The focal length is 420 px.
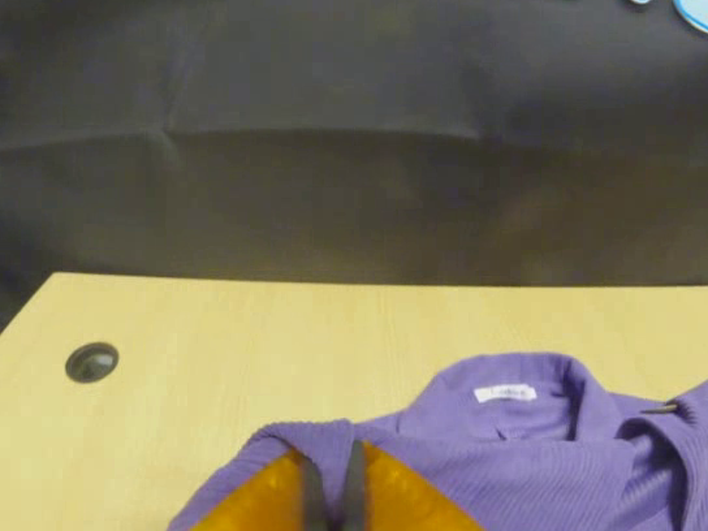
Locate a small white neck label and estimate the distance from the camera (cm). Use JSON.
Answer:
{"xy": [505, 392], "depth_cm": 32.0}

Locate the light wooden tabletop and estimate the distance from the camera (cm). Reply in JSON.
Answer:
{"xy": [229, 352], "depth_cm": 38.3}

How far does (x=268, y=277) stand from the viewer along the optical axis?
47.6 centimetres

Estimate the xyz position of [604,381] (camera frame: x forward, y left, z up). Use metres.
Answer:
(0.352, -0.256, -0.132)

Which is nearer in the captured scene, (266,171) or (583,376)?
(583,376)

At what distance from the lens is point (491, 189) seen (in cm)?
40.3

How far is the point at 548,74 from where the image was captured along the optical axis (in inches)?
12.74

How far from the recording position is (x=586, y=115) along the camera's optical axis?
346 millimetres

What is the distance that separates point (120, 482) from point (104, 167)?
1.255 feet

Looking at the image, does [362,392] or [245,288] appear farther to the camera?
[245,288]

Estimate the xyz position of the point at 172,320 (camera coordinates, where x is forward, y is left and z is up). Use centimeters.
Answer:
(41.7, 19.6, -6.8)

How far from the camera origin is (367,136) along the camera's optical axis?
37.6cm

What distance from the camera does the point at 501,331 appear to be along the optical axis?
1.386 ft

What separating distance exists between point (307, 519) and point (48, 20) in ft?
1.93

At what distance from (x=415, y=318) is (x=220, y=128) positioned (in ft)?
1.00

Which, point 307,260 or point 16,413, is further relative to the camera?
point 307,260

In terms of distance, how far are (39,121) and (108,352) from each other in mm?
344

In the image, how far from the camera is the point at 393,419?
307 mm

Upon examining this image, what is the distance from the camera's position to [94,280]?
472 millimetres
